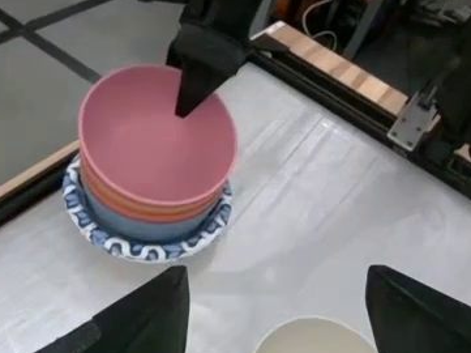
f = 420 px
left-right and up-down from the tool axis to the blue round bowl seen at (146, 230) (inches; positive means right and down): -4.1, 4.2
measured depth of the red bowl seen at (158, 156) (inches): 18.1
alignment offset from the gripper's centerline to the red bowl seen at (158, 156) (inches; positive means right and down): -3.9, 1.7
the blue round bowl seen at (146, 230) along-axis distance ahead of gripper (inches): 11.7
